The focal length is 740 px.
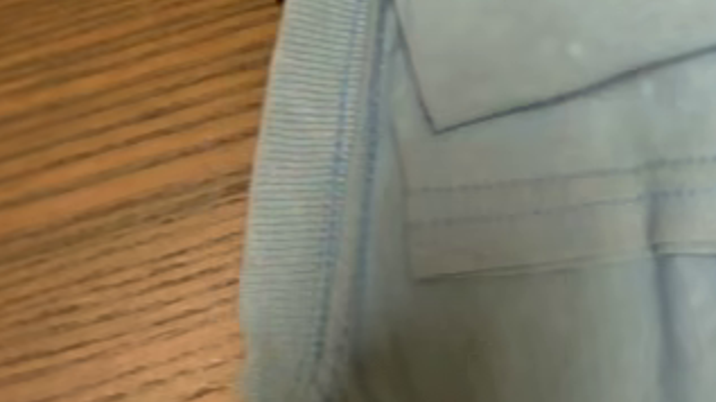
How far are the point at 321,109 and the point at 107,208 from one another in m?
0.051

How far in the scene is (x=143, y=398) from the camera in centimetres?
14.6

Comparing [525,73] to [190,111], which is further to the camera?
[190,111]

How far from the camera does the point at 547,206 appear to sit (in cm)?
13.7

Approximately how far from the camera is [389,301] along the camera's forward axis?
13.9 cm

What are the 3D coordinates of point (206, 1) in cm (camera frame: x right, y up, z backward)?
(-3.4, 4.4, -16.1)

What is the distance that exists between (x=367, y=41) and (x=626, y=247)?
6.2 cm

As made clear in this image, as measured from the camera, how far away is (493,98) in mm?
137

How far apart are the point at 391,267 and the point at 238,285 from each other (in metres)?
0.033

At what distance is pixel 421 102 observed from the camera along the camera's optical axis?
0.140 metres

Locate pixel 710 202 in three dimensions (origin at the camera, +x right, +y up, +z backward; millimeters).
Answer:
(64, 0, -134)

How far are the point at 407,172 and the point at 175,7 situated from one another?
66mm

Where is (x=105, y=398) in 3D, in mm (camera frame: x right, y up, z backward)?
(-50, -39, -145)

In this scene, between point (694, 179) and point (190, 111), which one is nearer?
point (694, 179)

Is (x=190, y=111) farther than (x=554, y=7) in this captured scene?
Yes

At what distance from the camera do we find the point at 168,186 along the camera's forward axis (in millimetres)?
153

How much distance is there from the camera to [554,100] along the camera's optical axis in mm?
139

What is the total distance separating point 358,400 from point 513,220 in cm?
4.5

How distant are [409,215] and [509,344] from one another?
3.0 centimetres

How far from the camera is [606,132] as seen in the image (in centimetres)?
13.9

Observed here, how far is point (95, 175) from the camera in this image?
15.3 cm
